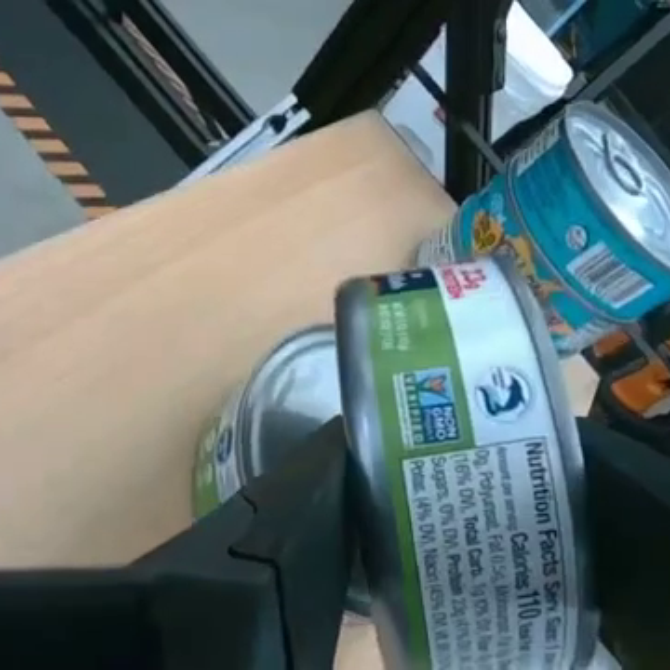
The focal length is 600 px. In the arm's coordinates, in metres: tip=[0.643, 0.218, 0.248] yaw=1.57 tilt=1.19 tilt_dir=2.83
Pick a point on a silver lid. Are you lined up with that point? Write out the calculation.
Silver lid: at (255, 453)
Where the gripper would land if lowered vertically: (460, 441)
Gap right in the picture ≈ -0.018 m
Gap up in the picture ≈ 0.014 m
Picture right, in the arm's axes = (cos(yaw), sin(yaw)) = (cos(1.57), sin(1.57)) = (0.001, 1.000)
Picture up, in the arm's axes = (-sin(yaw), cos(yaw)) = (-1.000, 0.001)
Move = gap right · picture right + gap up · picture up = -0.018 · (0.001, 1.000) + 0.014 · (-1.000, 0.001) = (-0.014, -0.018) m
Goal = tip + move = (0.643, 0.218) + (-0.014, -0.018) = (0.629, 0.200) m
Length of the move = √((-0.014)² + (-0.018)²) = 0.023 m
Lined up (within 0.02 m)? 0.023 ≥ 0.02, so no
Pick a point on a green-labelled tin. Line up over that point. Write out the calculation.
Green-labelled tin: at (468, 438)
Where the gripper would land if lowered vertically: (460, 441)
Gap right in the picture ≈ -0.013 m
Gap up in the picture ≈ -0.012 m
Picture right, in the arm's axes = (cos(yaw), sin(yaw)) = (cos(1.57), sin(1.57)) = (0.001, 1.000)
Picture up, in the arm's axes = (-sin(yaw), cos(yaw)) = (-1.000, 0.001)
Move = gap right · picture right + gap up · picture up = -0.013 · (0.001, 1.000) + (-0.012) · (-1.000, 0.001) = (0.012, -0.013) m
Goal = tip + move = (0.643, 0.218) + (0.012, -0.013) = (0.655, 0.205) m
Length of the move = √(0.012² + (-0.013)²) = 0.018 m
Already lined up (within 0.02 m)? 0.018 < 0.02, so yes
